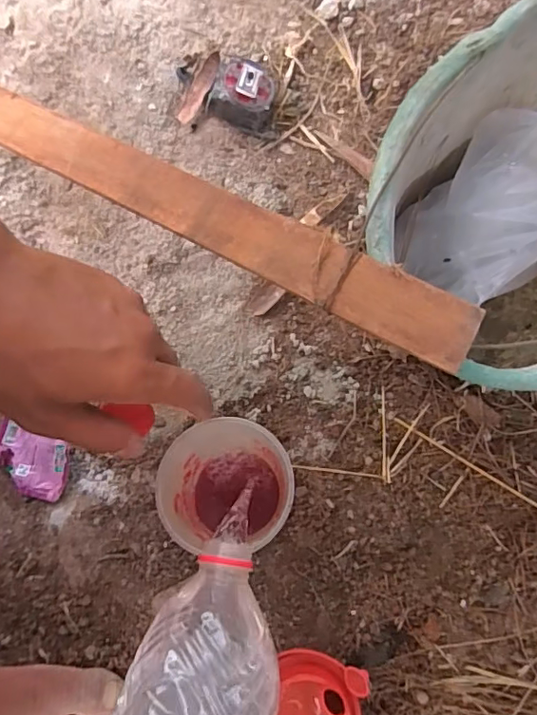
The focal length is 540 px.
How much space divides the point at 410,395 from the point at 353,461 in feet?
0.280

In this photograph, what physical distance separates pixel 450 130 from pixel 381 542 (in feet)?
1.174

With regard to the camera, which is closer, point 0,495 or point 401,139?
point 401,139

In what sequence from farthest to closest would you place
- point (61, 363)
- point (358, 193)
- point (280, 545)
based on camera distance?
point (358, 193), point (280, 545), point (61, 363)

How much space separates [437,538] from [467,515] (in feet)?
0.118

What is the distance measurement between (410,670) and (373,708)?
0.135 ft

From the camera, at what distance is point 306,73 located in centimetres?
61.8

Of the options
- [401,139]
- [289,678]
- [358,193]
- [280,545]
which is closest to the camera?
[401,139]

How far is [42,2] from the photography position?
642 millimetres

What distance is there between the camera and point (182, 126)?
1.953 ft

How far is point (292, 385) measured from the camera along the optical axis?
50.6 centimetres

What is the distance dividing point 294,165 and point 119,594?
45.7cm

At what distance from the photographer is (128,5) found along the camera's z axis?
634mm

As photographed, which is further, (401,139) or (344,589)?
(344,589)

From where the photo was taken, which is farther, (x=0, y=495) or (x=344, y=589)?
(x=0, y=495)

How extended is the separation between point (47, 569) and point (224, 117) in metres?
0.482

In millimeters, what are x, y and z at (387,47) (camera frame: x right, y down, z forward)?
(144, -370, 628)

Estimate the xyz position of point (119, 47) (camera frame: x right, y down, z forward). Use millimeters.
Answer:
(-167, -355, 620)

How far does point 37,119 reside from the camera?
1.282ft

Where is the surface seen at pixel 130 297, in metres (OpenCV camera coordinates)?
(-0.072, -0.032, 0.292)

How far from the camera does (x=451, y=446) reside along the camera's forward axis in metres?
0.495

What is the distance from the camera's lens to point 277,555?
45.9 centimetres

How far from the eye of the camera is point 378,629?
1.449 ft
